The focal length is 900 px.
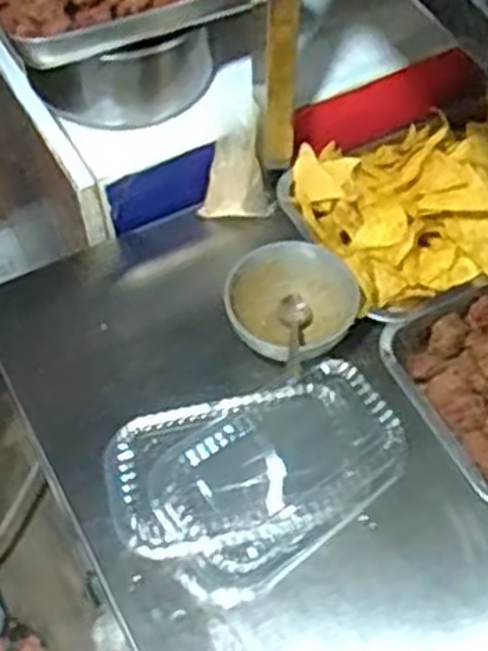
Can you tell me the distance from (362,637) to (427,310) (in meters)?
0.287

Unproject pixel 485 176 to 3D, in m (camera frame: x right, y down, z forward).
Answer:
(0.216, -0.131, 0.805)

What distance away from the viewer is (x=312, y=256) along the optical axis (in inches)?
31.50

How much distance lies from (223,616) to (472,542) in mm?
210

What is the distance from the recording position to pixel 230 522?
2.329ft

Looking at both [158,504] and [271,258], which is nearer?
[158,504]

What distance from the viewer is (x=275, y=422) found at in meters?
0.769

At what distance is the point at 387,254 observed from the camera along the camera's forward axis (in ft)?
2.642

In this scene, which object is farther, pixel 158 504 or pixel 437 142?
pixel 437 142

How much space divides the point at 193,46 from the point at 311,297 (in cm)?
25.6

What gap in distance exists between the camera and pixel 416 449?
759 mm

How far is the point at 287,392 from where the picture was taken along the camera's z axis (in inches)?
29.73

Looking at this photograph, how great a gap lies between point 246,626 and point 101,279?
1.339ft

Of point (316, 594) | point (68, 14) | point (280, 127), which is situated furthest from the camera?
point (280, 127)

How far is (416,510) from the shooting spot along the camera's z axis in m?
0.735

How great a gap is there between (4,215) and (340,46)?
0.728m

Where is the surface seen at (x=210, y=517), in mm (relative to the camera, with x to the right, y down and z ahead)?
(-27, 152, 706)

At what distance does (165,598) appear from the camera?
67.9cm

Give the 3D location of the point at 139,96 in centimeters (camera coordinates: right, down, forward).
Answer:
(-9.9, -21.7, 87.5)

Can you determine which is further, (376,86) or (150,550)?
(376,86)

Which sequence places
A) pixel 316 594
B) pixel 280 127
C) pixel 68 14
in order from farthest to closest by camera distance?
pixel 280 127
pixel 68 14
pixel 316 594

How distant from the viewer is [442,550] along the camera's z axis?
0.717m

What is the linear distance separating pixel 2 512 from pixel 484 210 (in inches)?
40.90
